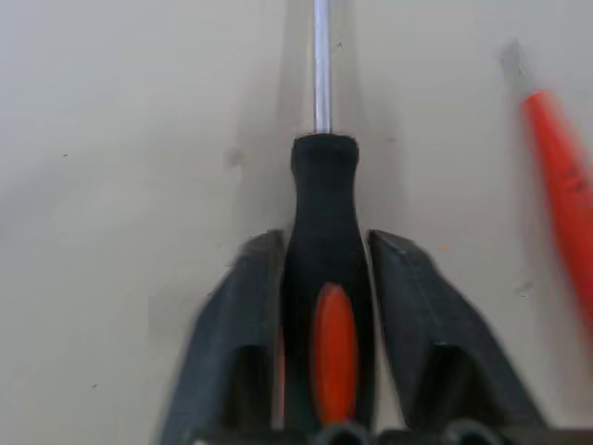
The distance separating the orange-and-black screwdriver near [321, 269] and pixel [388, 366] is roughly 0.031 m.
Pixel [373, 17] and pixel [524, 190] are 0.073 m apart.
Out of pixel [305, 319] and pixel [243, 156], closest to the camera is pixel [305, 319].
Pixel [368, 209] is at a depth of 0.108 m.
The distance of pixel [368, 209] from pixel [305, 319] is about 0.040 m.
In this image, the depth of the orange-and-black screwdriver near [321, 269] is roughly 0.087 m.
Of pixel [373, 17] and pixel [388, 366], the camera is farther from pixel [373, 17].
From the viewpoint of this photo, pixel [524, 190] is 0.109 m away.
